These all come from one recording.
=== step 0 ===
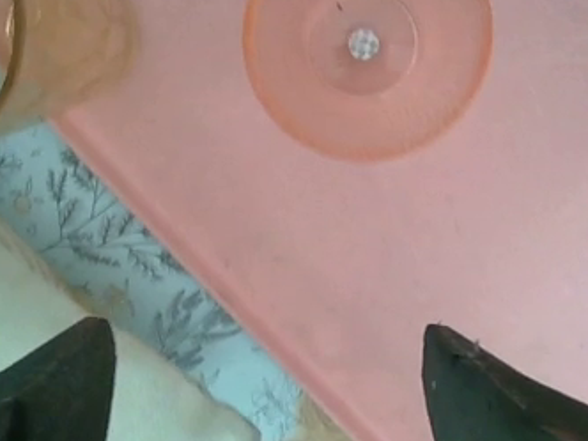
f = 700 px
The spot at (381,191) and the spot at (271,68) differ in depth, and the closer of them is the spot at (271,68).
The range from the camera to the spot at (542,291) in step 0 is 33.2 cm.
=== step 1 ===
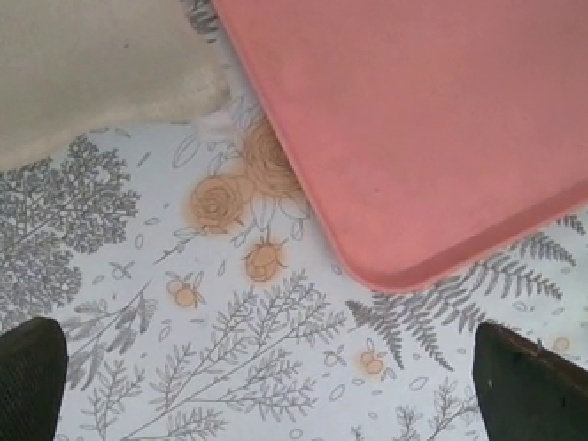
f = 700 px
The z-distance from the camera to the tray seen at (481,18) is 36.6 cm.
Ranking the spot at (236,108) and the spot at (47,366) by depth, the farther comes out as the spot at (236,108).
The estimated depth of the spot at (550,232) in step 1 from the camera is 38.4 cm.
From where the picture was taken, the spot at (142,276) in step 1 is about 35.9 cm away.
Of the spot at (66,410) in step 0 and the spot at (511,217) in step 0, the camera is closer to the spot at (66,410) in step 0.
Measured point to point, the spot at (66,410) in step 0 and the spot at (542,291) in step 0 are 27.1 cm apart.
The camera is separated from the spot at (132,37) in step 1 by 26.3 cm.
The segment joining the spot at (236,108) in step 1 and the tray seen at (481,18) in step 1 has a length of 13.5 cm.
